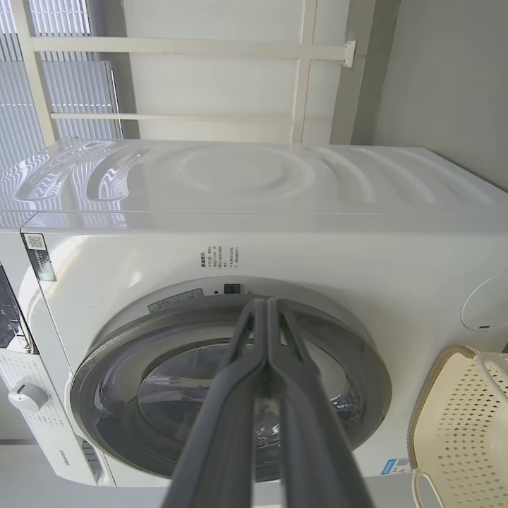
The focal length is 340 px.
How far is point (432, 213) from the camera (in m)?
0.440
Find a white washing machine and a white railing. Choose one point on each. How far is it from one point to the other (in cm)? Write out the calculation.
White washing machine: at (113, 249), depth ≈ 39.0 cm
White railing: at (301, 50), depth ≈ 97.8 cm
Gap across the image ≈ 64.8 cm
Depth gap = 97.8 - 39.0 = 58.8 cm
Total distance = √(gap across the image² + depth gap²) = √(64.8² + 58.8²) = 87.5 cm
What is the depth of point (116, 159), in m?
0.593
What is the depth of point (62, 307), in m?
0.429
